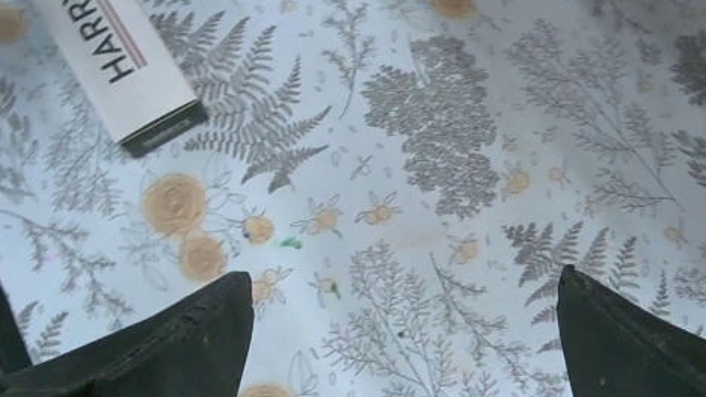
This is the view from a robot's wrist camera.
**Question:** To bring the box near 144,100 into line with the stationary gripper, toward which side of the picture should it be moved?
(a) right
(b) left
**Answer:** a

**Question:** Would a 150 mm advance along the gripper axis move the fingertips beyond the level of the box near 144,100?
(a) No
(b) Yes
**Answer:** a

